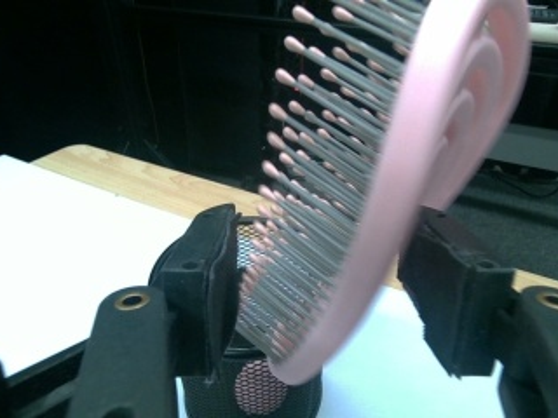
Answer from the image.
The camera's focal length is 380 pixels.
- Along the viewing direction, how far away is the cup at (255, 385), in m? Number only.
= 0.170
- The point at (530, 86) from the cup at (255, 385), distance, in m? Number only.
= 1.545
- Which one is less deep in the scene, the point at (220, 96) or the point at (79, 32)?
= point at (79, 32)
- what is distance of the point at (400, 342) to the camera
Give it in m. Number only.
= 0.262
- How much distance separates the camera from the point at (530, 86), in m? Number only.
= 1.313
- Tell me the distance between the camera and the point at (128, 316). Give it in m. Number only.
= 0.063
